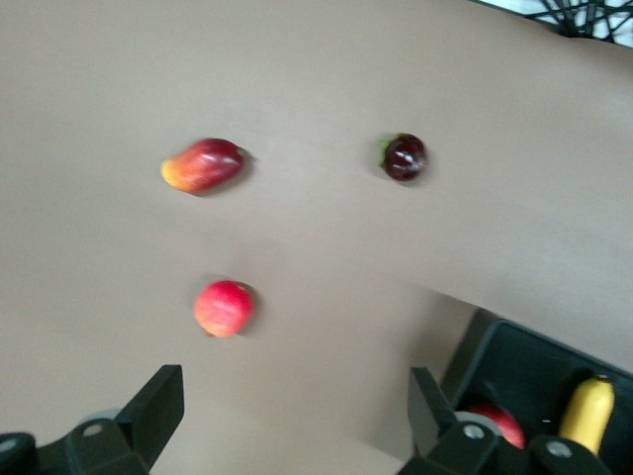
Q1. From the camera's view, the banana at pixel x=586, y=420 is on which side of the apple at pixel x=223, y=307: left or right?
A1. right

Q2. Which of the apple at pixel x=223, y=307 or the banana at pixel x=586, y=420 would a wiper moving upward from the image's bottom border reach sooner?
A2. the banana

Q3. If a scanner moves across this frame left to right, which of the apple at pixel x=223, y=307 or the banana at pixel x=586, y=420 gets scanned earlier?
A3. the apple

Q4. Counting pixel rows from the top of the image, which of the banana at pixel x=586, y=420 or the apple at pixel x=223, y=307 has the higher row index?
A4. the banana

